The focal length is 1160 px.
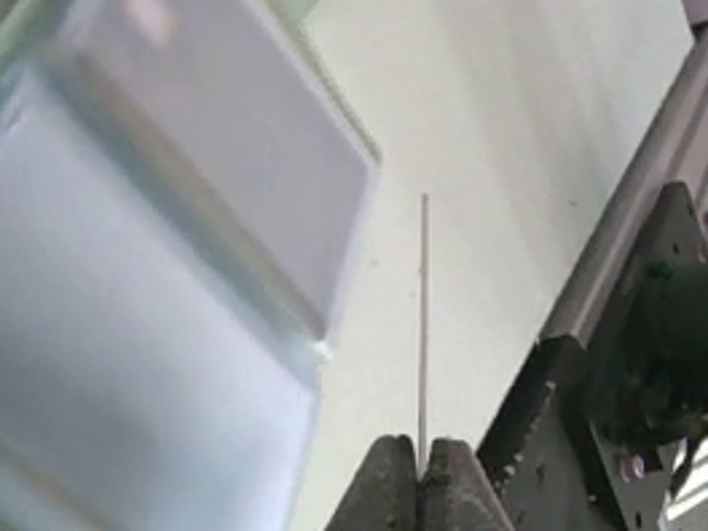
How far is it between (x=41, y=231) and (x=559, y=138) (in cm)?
27.9

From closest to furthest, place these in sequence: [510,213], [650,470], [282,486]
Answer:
[282,486] → [510,213] → [650,470]

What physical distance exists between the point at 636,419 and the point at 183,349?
24.5 centimetres

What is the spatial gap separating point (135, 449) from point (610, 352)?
0.24m

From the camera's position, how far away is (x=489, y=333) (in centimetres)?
35.5

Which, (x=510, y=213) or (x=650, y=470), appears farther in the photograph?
(x=650, y=470)

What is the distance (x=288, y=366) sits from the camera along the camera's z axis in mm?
246

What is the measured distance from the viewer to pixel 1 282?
0.614 feet

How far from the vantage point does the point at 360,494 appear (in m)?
0.12

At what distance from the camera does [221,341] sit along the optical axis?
0.750 feet

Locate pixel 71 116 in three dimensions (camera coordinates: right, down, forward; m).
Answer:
(-0.049, -0.026, 0.205)

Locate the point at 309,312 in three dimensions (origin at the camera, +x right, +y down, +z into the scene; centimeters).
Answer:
(-0.9, 1.1, 25.3)

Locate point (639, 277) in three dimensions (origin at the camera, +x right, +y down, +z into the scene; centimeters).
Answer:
(11.5, 0.5, 45.6)

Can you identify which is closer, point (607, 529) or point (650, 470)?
point (607, 529)

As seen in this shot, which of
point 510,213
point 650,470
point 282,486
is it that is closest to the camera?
point 282,486

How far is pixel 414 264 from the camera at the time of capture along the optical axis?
0.32 m

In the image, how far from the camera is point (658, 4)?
59.7 cm

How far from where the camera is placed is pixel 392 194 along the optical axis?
12.52 inches

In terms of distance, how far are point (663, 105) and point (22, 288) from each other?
454 mm

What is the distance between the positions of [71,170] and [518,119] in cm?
23.3

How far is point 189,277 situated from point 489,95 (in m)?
0.19

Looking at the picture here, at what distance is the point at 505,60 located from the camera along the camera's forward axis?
40.6cm
